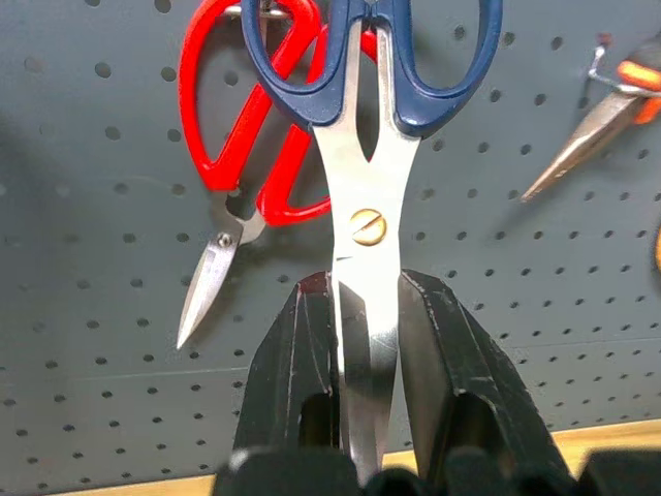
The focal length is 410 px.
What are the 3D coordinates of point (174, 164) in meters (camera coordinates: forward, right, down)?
(0.171, -0.066, -0.036)

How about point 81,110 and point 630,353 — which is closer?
point 81,110

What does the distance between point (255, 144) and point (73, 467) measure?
0.232 metres

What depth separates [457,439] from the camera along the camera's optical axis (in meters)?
0.068

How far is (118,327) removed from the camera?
0.673 feet

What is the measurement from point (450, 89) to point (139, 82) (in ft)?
0.394

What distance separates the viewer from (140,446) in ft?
0.821

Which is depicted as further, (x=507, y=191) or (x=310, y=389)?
(x=507, y=191)

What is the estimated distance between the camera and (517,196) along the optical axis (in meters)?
0.212

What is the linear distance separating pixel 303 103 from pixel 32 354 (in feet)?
0.664

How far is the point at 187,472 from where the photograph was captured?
0.270 metres

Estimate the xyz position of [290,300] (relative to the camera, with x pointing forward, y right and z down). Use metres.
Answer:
(0.087, -0.008, 0.011)

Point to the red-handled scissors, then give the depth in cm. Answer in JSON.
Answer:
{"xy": [243, 124], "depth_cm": 15.8}

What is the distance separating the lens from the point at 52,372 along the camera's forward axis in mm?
212

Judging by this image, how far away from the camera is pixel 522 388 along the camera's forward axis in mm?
66

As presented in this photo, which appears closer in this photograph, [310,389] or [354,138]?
[310,389]

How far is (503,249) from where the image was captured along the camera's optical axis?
0.745 feet

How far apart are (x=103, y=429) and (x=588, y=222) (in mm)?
305

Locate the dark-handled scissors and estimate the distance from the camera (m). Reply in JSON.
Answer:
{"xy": [364, 221], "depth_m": 0.099}
